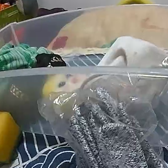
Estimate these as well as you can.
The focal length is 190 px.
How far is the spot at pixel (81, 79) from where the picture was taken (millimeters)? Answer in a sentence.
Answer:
From the viewpoint of this photo, the spot at pixel (81, 79) is 113mm away.
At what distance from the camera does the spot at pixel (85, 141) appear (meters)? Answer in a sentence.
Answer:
Seen from the camera, the spot at pixel (85, 141) lies at a depth of 0.103m.
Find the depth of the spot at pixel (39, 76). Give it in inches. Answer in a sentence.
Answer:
Along the camera's viewing axis, the spot at pixel (39, 76) is 4.8in out.
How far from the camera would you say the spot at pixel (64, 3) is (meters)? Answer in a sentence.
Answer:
In this image, the depth of the spot at pixel (64, 3) is roughly 1.616m.
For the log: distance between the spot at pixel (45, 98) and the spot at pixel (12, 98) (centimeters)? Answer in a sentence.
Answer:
The distance separating the spot at pixel (45, 98) and the spot at pixel (12, 98) is roughly 3.5cm.
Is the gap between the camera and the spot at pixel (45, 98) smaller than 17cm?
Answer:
Yes.
